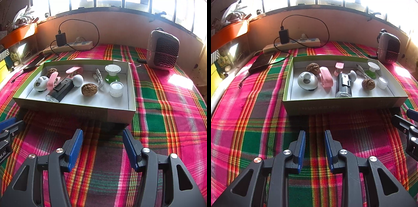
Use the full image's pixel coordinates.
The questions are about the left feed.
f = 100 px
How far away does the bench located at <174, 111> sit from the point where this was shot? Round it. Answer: It's roughly 0.17 m from the lens.
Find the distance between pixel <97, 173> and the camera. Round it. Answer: About 0.10 m from the camera.
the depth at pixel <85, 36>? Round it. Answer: 0.44 m or so.
